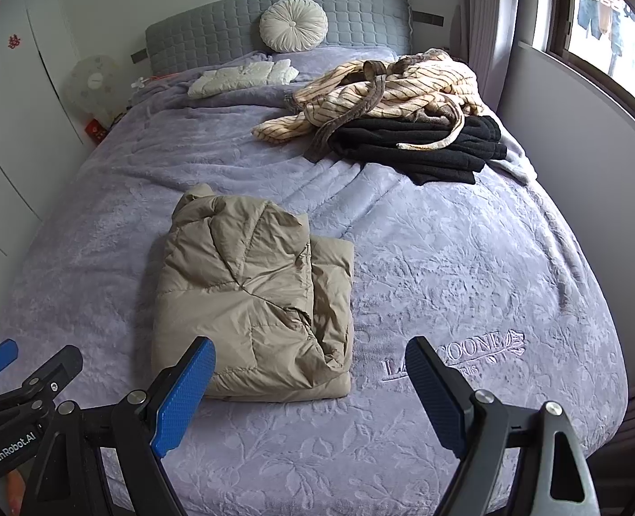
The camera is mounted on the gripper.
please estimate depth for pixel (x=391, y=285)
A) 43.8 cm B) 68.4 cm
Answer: A
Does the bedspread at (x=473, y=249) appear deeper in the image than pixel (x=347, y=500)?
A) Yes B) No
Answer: A
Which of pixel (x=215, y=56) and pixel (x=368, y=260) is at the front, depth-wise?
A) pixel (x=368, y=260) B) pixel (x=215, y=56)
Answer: A
